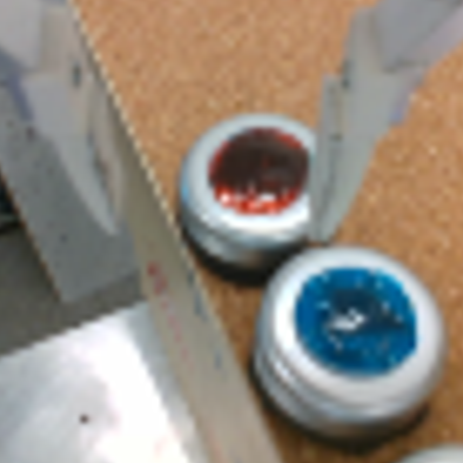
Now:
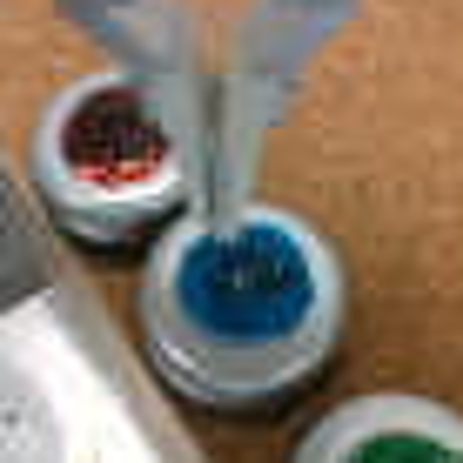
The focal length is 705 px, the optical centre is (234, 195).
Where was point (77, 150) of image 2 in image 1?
[222, 179]
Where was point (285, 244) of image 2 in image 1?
[395, 295]
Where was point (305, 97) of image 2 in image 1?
[429, 165]
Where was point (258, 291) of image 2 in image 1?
[365, 331]
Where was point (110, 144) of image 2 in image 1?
[252, 178]
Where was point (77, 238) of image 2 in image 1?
[208, 257]
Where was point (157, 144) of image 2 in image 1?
[292, 185]
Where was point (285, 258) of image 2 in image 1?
[394, 306]
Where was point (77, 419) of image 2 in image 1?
[147, 433]
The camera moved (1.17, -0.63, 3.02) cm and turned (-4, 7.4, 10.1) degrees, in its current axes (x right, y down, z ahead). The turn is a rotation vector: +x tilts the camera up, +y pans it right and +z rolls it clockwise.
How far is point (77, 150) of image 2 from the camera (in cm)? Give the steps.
In image 1: (222, 179)
Lens distortion: small
Corrected for the turn = (222, 179) rotated by (4, -7.4, -10.1) degrees = (123, 140)
Disparity in x = 123 - 77 = 46 px
Pixels from centre = 123 - 234 = -111 px
Depth = (focal length * move right - pixels from centre * move ahead) / disparity = (705 * 1.17 - (-111) * 3.02) / 46 = (824.85 - (-335.22)) / 46 = 1160.07 / 46 = 25.2 cm
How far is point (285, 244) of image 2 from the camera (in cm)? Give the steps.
In image 1: (395, 295)
Lens distortion: small
Corrected for the turn = (395, 295) rotated by (4, -7.4, -10.1) degrees = (311, 223)
Disparity in x = 311 - 285 = 26 px
Pixels from centre = 311 - 234 = 77 px
Depth = (focal length * move right - pixels from centre * move ahead) / disparity = (705 * 1.17 - 77 * 3.02) / 26 = (824.85 - 232.54) / 26 = 592.31 / 26 = 22.8 cm
